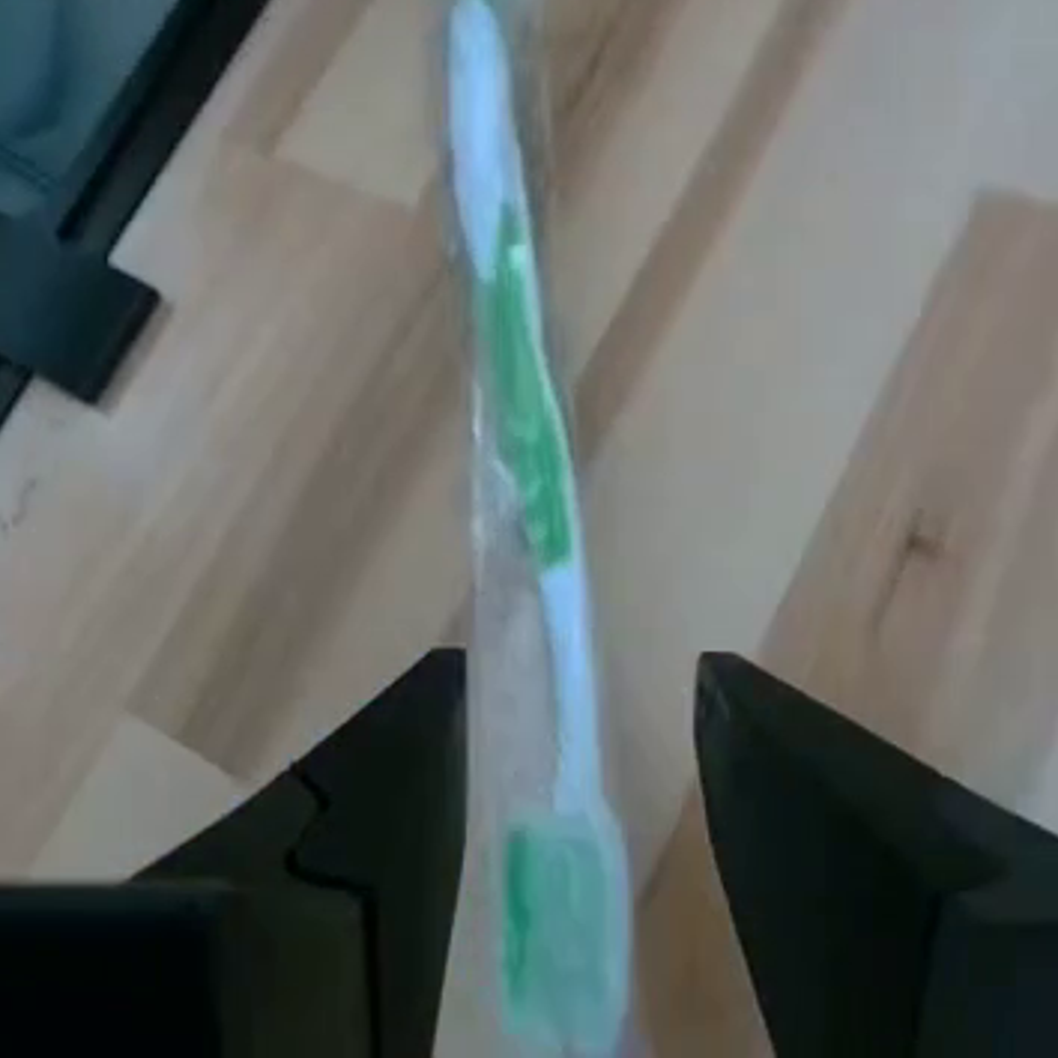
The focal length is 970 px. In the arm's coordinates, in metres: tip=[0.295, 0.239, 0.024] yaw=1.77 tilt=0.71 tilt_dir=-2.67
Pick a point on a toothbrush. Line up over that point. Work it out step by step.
Toothbrush: at (566, 877)
Where the gripper would land: (620, 723)
Error right in the image ~ -0.008 m
Error up in the image ~ -0.022 m
Image right, in the arm's axes = (cos(yaw), sin(yaw)) = (cos(1.77), sin(1.77)) = (-0.198, 0.980)
Image up, in the arm's axes = (-sin(yaw), cos(yaw)) = (-0.980, -0.198)
Move = error right * image right + error up * image up = -0.008 * (-0.198, 0.980) + (-0.022) * (-0.980, -0.198) = (0.023, -0.003) m
New position = tip + move = (0.295, 0.239) + (0.023, -0.003) = (0.318, 0.236) m
Length of the move = sqrt(0.023**2 + (-0.003)**2) = 0.023 m
Lined up already (within 0.02 m)? 0.023 >= 0.02, so no
